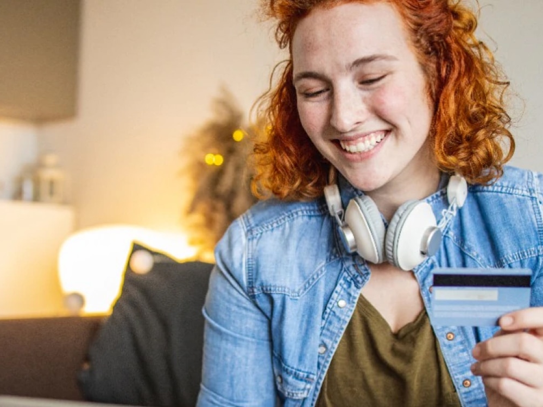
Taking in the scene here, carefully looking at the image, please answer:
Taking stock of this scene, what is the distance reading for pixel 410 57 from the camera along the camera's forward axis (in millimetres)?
898

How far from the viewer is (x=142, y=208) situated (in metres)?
2.68

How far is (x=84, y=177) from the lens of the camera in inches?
118

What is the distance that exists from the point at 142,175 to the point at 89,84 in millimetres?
581

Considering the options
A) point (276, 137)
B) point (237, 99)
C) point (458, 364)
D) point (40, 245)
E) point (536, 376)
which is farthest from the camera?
point (40, 245)

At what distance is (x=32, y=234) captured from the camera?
114 inches

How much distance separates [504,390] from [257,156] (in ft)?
2.06

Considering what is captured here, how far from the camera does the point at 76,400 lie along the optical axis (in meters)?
1.51

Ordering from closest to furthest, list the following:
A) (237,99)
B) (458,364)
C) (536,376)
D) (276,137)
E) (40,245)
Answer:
1. (536,376)
2. (458,364)
3. (276,137)
4. (237,99)
5. (40,245)

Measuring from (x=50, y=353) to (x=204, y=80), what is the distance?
1.26 meters

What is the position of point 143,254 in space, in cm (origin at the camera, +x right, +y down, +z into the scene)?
(-32, 13, 167)

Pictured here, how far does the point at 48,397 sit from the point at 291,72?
0.96m

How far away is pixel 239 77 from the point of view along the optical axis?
7.63ft

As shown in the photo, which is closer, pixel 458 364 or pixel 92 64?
pixel 458 364

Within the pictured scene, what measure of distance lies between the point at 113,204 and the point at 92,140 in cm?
32

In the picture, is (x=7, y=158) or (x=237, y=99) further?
(x=7, y=158)

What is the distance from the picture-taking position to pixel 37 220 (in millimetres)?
2892

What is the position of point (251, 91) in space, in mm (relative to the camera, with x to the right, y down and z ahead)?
(-68, -384, 2268)

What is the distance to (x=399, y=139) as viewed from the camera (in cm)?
90

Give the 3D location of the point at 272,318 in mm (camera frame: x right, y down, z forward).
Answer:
(2, 180, 1029)

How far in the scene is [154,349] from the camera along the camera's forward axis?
1.46 meters

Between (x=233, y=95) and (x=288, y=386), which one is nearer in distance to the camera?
(x=288, y=386)
